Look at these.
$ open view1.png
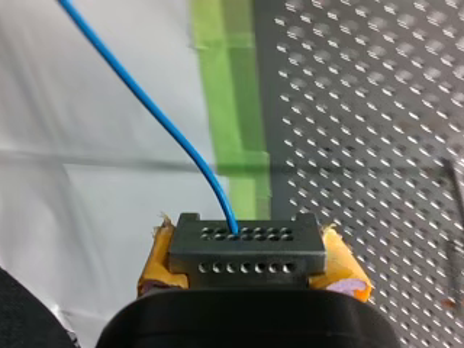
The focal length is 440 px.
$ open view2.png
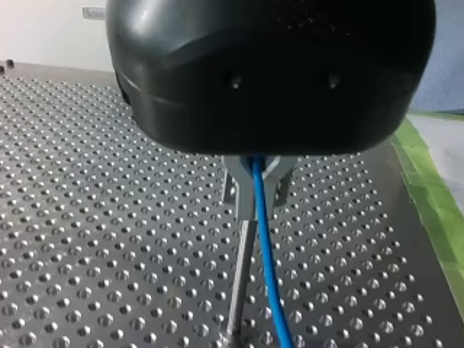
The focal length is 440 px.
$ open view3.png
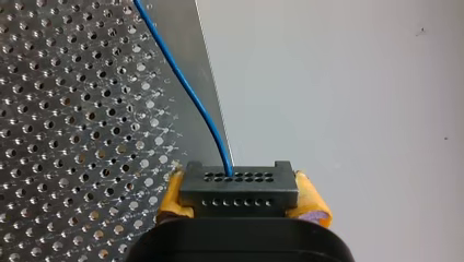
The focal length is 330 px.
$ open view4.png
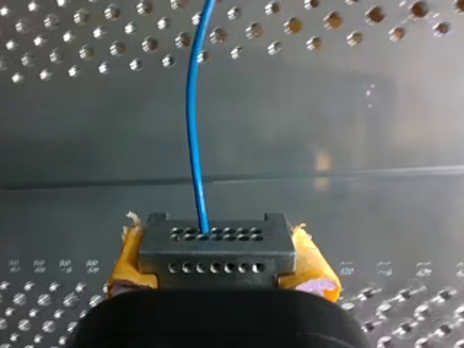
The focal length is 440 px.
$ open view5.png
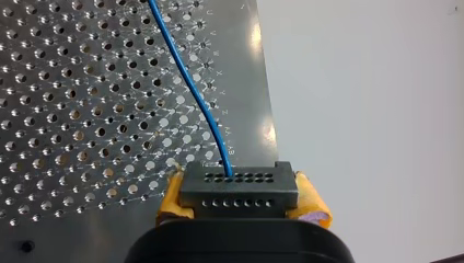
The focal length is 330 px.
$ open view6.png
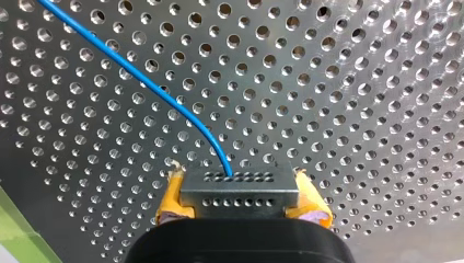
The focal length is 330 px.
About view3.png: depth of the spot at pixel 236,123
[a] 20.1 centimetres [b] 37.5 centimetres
b
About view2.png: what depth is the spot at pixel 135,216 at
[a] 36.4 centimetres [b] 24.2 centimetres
a
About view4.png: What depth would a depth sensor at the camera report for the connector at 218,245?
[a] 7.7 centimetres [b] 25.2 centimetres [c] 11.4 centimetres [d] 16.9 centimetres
c
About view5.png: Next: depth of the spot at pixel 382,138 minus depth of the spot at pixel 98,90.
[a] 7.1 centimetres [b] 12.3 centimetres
a
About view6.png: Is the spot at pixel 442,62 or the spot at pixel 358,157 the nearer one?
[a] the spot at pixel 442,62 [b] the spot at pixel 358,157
a
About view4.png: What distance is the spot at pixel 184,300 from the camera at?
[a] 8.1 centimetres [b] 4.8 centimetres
a
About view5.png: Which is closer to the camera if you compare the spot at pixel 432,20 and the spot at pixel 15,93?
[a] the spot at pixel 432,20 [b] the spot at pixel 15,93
b
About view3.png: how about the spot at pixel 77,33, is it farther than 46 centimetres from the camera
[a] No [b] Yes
a
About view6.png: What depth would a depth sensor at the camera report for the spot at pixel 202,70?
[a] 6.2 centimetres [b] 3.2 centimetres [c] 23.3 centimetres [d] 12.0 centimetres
c
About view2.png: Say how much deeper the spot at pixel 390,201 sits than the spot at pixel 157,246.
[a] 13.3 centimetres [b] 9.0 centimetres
b
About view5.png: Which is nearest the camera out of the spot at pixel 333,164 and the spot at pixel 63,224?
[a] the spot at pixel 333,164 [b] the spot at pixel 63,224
b
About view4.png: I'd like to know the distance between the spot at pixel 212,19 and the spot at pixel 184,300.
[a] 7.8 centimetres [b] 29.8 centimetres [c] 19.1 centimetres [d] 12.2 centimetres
c
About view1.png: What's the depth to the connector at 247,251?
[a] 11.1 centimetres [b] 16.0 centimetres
a
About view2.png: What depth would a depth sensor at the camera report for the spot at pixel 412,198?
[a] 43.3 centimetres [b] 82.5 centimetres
a
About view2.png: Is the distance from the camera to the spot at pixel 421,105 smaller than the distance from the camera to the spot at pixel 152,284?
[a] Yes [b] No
b
